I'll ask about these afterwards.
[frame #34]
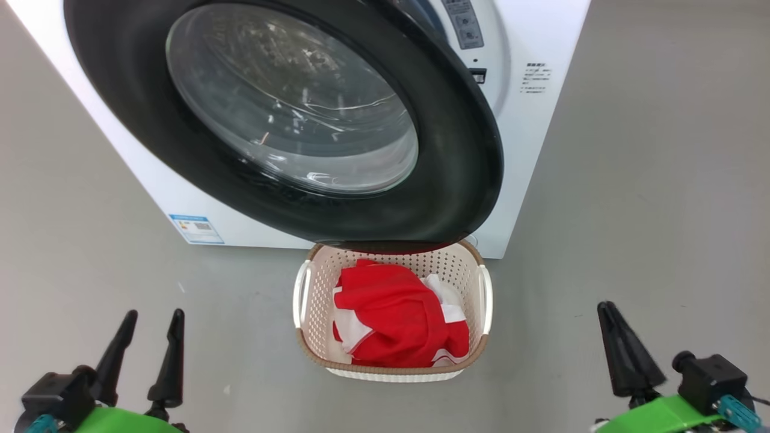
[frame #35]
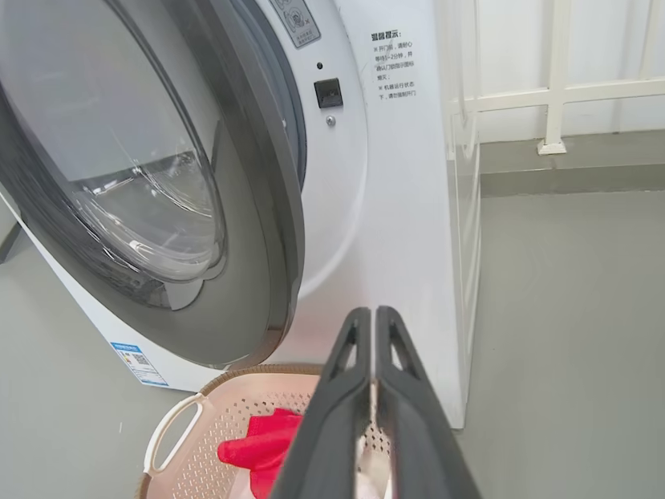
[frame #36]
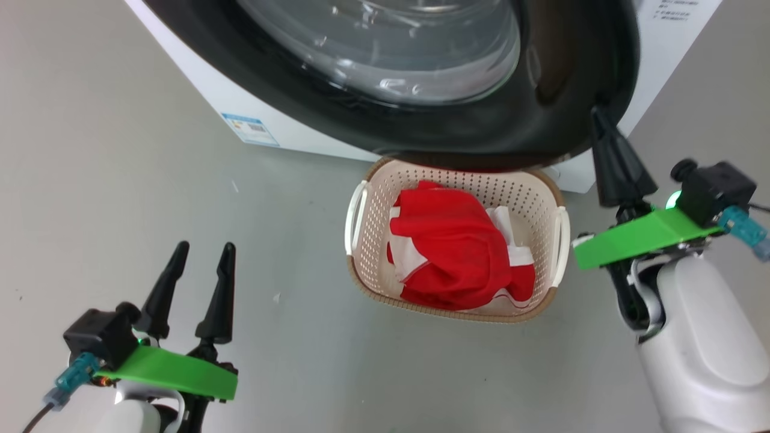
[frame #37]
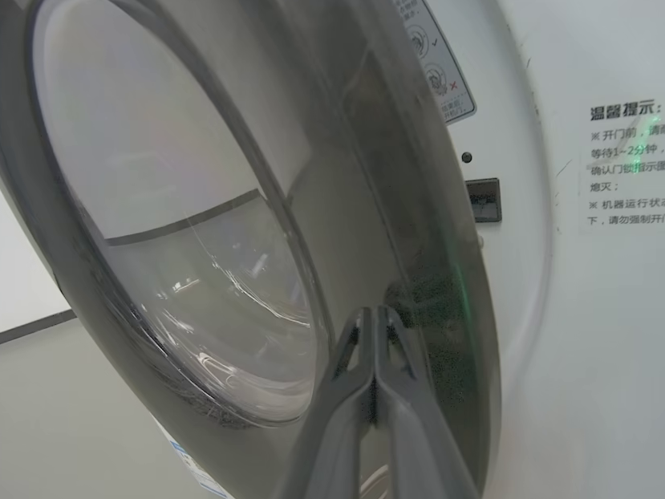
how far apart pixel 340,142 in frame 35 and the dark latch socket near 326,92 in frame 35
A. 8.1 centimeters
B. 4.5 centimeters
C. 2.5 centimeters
B. 4.5 centimeters
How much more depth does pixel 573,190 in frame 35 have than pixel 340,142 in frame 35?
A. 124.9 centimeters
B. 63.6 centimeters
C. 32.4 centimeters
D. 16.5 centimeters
B. 63.6 centimeters
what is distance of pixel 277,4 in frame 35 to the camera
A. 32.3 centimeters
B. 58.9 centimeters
A. 32.3 centimeters
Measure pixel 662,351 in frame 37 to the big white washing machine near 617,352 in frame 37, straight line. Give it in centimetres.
1.8 centimeters
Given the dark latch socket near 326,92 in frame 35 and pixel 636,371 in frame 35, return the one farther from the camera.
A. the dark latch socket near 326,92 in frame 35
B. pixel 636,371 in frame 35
B. pixel 636,371 in frame 35
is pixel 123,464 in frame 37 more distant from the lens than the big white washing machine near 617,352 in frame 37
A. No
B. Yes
B. Yes
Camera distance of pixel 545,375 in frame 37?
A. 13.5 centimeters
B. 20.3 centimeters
B. 20.3 centimeters
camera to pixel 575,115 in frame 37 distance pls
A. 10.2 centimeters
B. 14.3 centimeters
B. 14.3 centimeters
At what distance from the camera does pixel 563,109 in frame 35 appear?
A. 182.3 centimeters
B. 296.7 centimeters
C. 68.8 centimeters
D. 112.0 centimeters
D. 112.0 centimeters
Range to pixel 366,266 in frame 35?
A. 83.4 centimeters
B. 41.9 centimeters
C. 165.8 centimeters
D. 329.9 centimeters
B. 41.9 centimeters
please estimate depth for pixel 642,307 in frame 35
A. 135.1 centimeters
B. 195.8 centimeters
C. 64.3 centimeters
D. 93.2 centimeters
C. 64.3 centimeters
